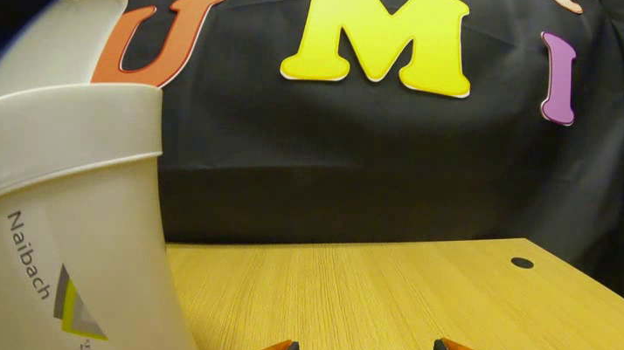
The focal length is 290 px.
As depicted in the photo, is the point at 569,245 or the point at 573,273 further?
the point at 569,245

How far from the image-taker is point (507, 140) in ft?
1.528

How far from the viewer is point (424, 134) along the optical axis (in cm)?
46.1

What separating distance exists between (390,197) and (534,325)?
1.142ft

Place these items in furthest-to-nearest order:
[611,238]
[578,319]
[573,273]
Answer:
[611,238], [573,273], [578,319]

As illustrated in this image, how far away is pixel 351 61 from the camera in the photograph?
0.437 meters

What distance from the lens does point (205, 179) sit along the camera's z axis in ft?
1.531

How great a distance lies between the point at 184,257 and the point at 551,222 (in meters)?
0.869

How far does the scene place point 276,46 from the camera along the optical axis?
43.6 cm

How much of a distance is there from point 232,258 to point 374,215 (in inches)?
10.84

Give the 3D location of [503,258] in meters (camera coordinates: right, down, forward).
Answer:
(0.380, 0.177, 0.436)

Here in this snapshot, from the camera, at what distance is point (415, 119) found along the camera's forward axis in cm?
45.4

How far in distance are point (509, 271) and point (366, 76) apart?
469 millimetres

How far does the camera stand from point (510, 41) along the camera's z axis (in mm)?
422

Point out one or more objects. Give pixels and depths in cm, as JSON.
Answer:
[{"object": "desktop", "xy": [426, 289], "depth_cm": 35.5}]

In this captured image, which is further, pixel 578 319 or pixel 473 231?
pixel 473 231

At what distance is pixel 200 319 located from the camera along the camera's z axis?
29.2 centimetres

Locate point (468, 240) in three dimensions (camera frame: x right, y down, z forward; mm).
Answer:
(346, 157, 534)
